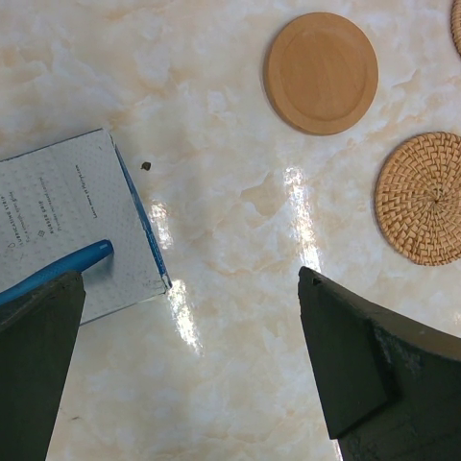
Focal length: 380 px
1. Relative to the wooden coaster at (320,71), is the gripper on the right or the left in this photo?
Left
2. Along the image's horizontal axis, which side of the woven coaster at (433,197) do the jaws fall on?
Left
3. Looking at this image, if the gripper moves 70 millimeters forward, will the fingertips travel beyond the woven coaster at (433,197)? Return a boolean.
False
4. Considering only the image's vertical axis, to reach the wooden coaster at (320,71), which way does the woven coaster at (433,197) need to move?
Up
